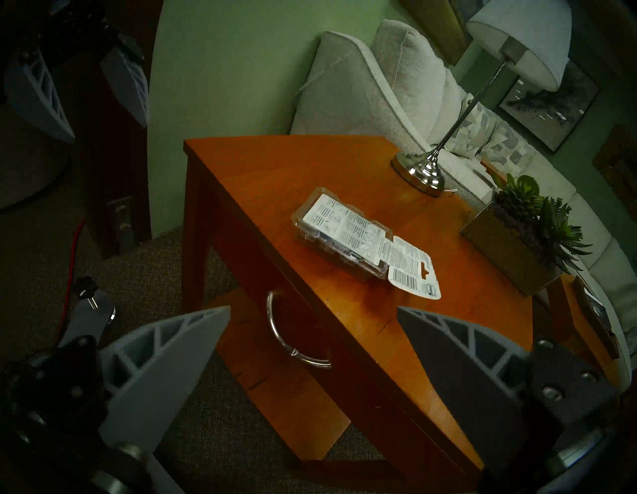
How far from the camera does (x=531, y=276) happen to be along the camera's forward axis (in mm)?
413

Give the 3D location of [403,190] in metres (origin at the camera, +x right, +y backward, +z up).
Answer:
(0.186, -0.496, 0.113)

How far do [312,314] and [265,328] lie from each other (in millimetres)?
505

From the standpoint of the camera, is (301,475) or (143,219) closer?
(301,475)

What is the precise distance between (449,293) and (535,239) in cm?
25.9

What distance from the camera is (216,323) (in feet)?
0.321

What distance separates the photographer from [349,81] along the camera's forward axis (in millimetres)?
752

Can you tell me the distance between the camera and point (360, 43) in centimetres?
71.6

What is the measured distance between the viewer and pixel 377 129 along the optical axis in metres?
0.758

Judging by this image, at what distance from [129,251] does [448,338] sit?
3.262ft

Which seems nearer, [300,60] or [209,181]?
[209,181]

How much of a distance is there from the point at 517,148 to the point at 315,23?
2105mm

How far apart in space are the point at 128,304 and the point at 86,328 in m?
0.175

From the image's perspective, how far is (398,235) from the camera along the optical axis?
1.205 feet

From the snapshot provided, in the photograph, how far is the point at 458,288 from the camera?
1.114 ft

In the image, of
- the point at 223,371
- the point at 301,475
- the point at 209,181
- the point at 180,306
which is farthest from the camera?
the point at 180,306

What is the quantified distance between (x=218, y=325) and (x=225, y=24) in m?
0.752

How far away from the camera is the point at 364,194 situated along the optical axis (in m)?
0.410

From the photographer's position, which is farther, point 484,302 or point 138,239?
point 138,239

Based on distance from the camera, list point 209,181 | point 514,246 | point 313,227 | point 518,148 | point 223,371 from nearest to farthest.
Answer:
1. point 313,227
2. point 209,181
3. point 514,246
4. point 223,371
5. point 518,148

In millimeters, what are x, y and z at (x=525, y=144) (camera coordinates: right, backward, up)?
(1857, -1795, 886)

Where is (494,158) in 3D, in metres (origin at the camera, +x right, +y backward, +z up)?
(1.616, -1.951, 0.772)

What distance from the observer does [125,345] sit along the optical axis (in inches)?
2.50
